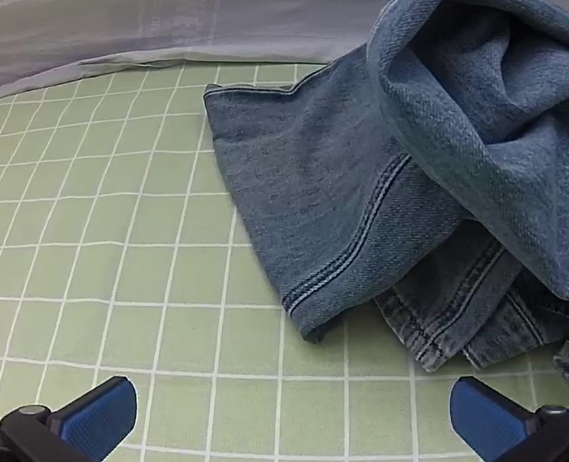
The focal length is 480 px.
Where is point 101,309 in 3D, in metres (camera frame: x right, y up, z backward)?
(-0.126, -0.053, -0.310)

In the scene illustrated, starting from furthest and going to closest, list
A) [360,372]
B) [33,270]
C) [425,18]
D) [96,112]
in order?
[96,112]
[33,270]
[360,372]
[425,18]

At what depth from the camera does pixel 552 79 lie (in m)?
0.19

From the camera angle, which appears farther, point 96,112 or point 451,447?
point 96,112

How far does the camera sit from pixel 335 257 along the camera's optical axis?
272mm

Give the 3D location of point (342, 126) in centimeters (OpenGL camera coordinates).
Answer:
(4.4, 8.1, -35.8)

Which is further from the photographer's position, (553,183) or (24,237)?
(24,237)

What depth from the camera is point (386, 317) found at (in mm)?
280

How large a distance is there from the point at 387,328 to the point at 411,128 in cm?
15.3

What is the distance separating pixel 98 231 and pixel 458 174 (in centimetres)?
27.5

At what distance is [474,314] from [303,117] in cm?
20.3

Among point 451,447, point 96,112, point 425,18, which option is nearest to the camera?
point 425,18

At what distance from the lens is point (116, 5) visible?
0.44m

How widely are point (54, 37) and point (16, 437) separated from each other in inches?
19.83

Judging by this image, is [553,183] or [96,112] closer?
[553,183]

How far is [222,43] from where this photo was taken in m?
0.47

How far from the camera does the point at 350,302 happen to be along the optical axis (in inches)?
10.00

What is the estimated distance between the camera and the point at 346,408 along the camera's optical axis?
262 millimetres

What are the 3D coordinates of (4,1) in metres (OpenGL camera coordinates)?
(-0.302, 0.254, -0.409)

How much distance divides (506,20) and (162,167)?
0.937ft

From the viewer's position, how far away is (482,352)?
9.94 inches

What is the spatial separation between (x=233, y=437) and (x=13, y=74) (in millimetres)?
489

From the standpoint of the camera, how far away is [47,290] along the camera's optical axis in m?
0.32
